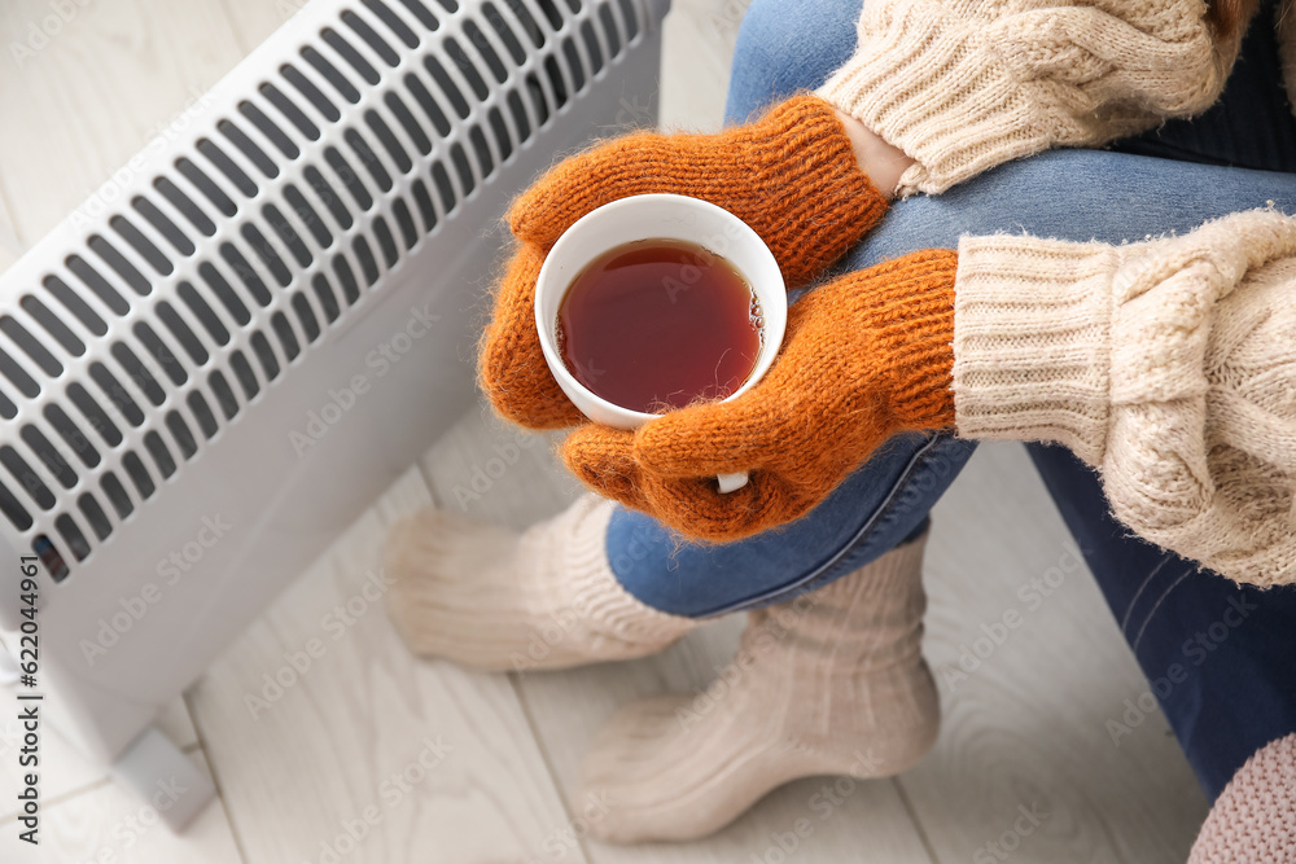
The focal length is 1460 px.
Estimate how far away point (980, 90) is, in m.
0.58
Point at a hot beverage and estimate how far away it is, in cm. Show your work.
Position in the image: (659, 325)
Edges: (557, 323), (760, 328)
Size in the image = √((760 − 557)² + (328 − 323)²) = 203 px
Actual size ≈ 7.8 cm
Distance = focal length × actual size / size in the image = 1460 × 7.8 / 203 = 56.1 cm
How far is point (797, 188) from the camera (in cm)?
58.5
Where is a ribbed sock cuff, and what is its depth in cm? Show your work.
Position in the image: (605, 586)
Edges: (565, 513), (651, 644)
Size in the image = √((651 − 565)² + (644 − 513)²) = 157 px
Actual size ≈ 8.1 cm
Distance = focal length × actual size / size in the image = 1460 × 8.1 / 157 = 75.3 cm
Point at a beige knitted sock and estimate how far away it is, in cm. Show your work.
Position in the image: (775, 711)
Edges: (589, 820), (920, 626)
Size in the image = √((920 − 589)² + (820 − 626)²) = 384 px
Actual size ≈ 20.7 cm
Distance = focal length × actual size / size in the image = 1460 × 20.7 / 384 = 78.7 cm
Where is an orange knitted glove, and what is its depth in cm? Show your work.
Position in the image: (719, 170)
Edges: (482, 337), (848, 139)
Size in the image = √((848 − 482)² + (337 − 139)²) = 416 px
Actual size ≈ 16.6 cm
Distance = focal length × actual size / size in the image = 1460 × 16.6 / 416 = 58.3 cm
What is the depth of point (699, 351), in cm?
55.7
